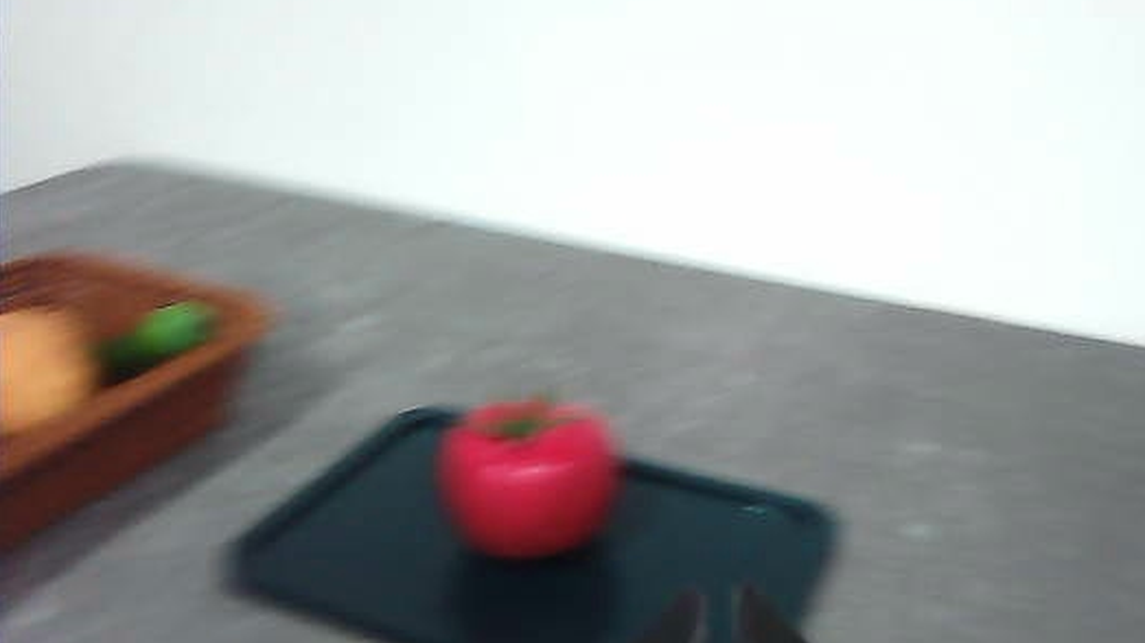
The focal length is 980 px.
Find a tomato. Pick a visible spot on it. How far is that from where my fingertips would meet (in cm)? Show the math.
Where the fingertips would meet: pixel (721, 618), depth ≈ 12.3 cm
Tomato: pixel (526, 477), depth ≈ 44.3 cm
Forward = object depth − fingertip depth = 44.3 − 12.3 = 32.0 cm
Right of the fingertips ≈ -8.5 cm
Down from the fingertips ≈ 1.4 cm
Straight-line distance = √(forward² + right² + down²) = √(32.0² + (-8.5)² + 1.4²) = 33.1 cm
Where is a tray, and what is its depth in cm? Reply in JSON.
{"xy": [697, 560], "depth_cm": 48.2}
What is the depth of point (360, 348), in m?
0.66
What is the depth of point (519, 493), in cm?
44.2
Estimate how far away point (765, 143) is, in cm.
74.1
